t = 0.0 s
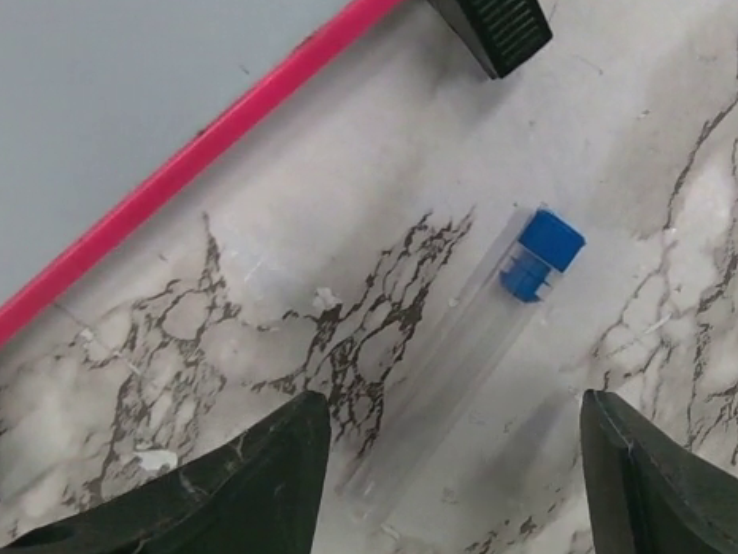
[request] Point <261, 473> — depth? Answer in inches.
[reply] 4.1 inches
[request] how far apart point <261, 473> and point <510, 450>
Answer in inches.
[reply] 3.1 inches
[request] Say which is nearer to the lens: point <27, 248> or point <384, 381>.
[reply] point <27, 248>
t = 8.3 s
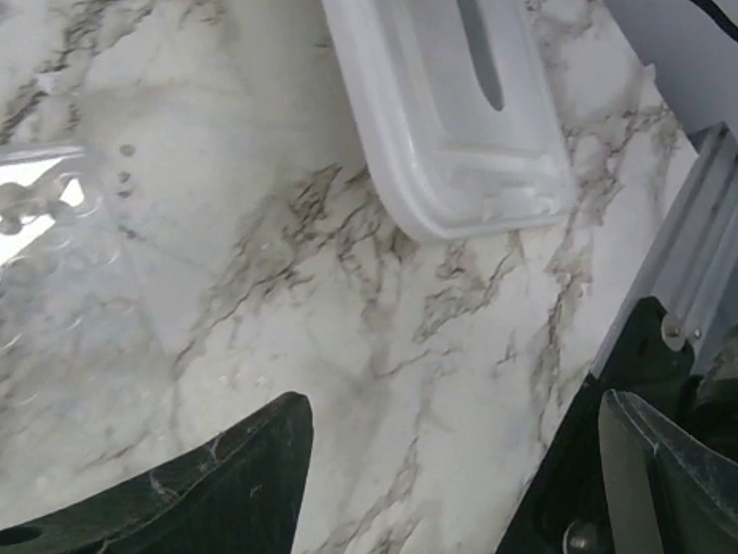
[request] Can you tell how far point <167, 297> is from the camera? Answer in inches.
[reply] 12.2 inches
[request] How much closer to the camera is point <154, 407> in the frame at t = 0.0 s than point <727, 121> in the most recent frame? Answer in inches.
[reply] 16.0 inches
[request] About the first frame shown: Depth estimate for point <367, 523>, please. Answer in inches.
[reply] 6.6 inches
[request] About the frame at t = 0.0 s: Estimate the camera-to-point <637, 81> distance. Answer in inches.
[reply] 5.9 inches
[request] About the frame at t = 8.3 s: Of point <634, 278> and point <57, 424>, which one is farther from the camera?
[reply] point <634, 278>
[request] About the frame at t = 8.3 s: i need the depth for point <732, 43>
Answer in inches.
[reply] 20.7 inches
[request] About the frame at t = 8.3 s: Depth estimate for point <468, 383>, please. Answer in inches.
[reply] 15.2 inches
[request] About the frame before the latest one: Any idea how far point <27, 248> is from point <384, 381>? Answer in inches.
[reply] 3.0 inches
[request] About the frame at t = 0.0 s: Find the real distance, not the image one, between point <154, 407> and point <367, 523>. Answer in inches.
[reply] 2.2 inches
